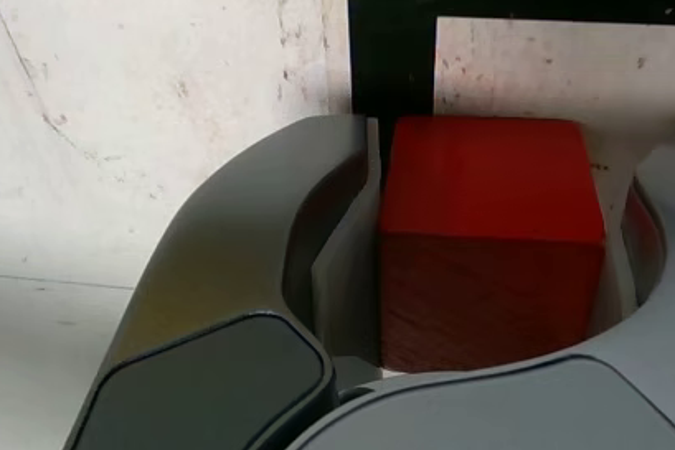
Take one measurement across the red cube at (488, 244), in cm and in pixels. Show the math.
Real size ≈ 3.8 cm
Opposite edges: (380, 244), (603, 244)
Size in pixels = 603 - 380 = 223 px
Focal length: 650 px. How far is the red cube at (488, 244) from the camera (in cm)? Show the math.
Depth = focal length · real size / size in pixels = 650 · 3.8 / 223 = 11.1 cm
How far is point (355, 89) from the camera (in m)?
0.143
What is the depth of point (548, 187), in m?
0.120
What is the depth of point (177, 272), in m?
0.084
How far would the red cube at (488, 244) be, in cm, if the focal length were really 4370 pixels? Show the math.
Depth = focal length · real size / size in pixels = 4370 · 3.8 / 223 = 74.5 cm
